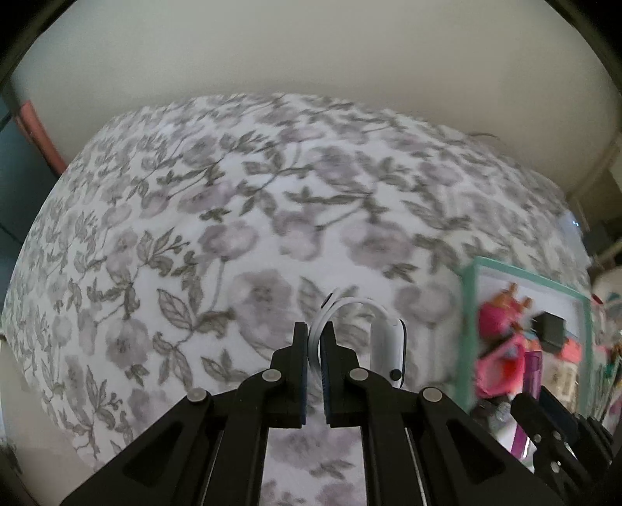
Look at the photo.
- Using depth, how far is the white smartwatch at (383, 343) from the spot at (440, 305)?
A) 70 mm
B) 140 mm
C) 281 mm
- B
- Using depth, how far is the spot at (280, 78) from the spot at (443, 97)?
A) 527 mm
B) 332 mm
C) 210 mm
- B
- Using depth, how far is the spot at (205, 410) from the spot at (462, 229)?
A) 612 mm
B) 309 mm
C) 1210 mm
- B
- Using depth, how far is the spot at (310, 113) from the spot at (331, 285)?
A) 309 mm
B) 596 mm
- A
